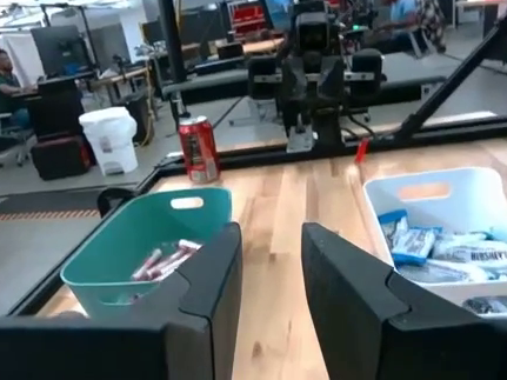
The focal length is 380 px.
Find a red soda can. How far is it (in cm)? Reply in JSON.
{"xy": [195, 128], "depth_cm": 71.5}
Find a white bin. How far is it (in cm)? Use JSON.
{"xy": [109, 126], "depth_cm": 378.6}
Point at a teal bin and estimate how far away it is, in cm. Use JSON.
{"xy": [157, 220], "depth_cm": 52.8}
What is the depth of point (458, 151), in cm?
67.1
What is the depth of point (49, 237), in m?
2.824
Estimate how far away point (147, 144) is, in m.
4.675
